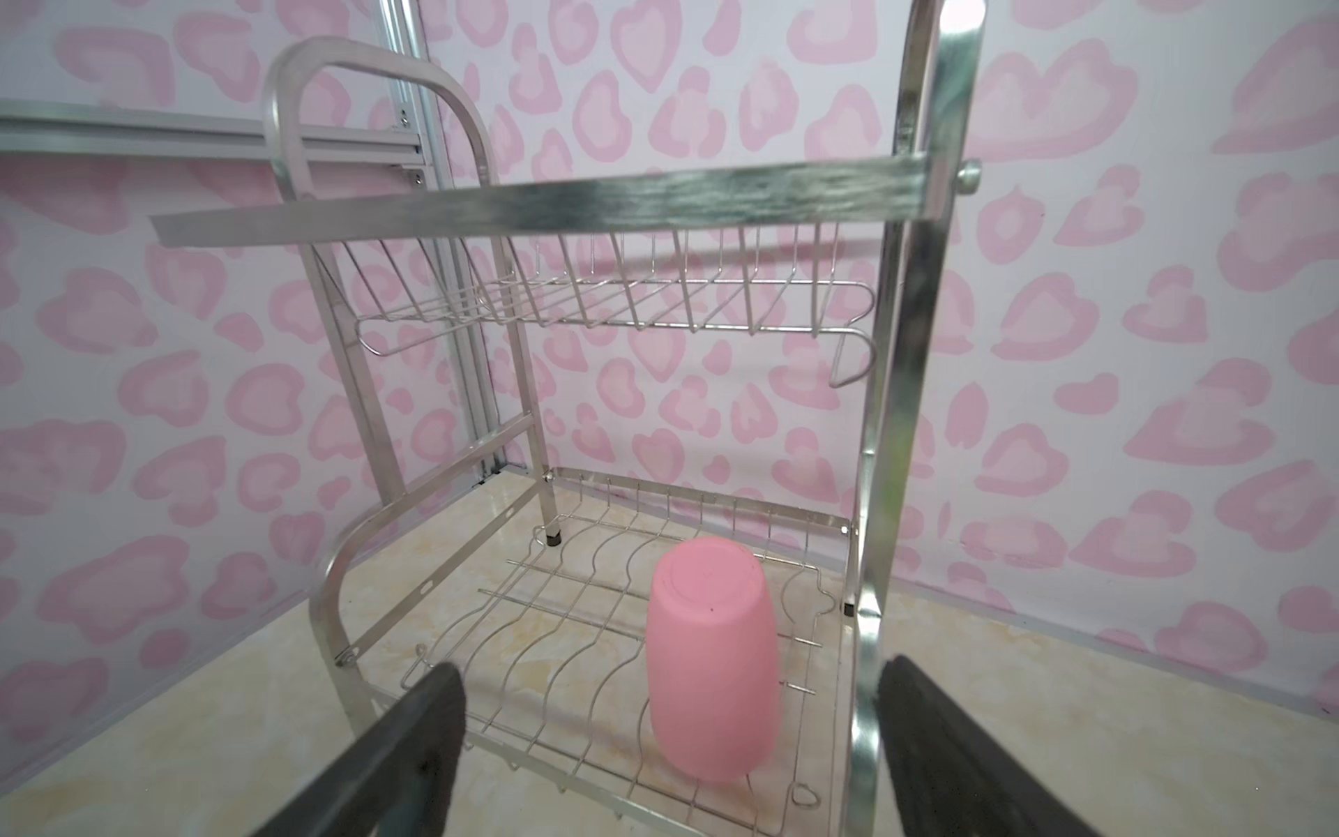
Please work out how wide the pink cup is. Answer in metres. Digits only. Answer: 0.067
